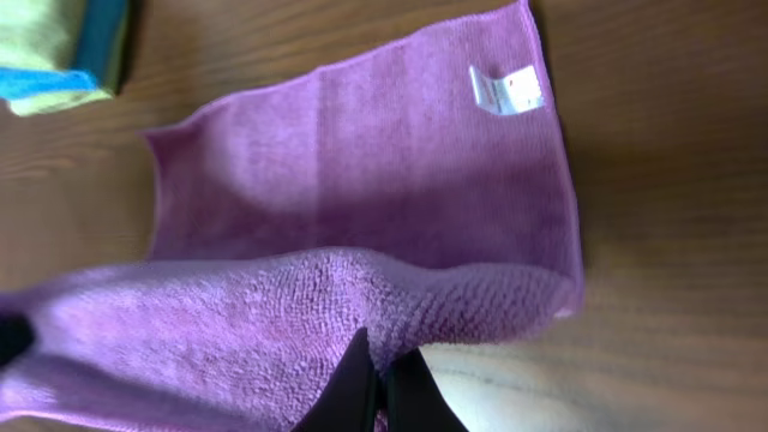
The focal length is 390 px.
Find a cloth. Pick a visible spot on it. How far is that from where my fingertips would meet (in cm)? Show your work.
Where the fingertips would meet: at (379, 357), depth ≈ 9.5 cm
Cloth: at (366, 205), depth ≈ 22.8 cm
Forward = object depth - fingertip depth = 22.8 - 9.5 = 13.3 cm
Right of the fingertips ≈ -0.8 cm
Down from the fingertips ≈ -4.0 cm
Straight-line distance = sqrt(forward^2 + right^2 + down^2) = sqrt(13.3^2 + (-0.8)^2 + (-4.0)^2) = 13.9 cm
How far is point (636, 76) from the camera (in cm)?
17.1
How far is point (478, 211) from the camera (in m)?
0.20
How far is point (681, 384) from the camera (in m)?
0.15
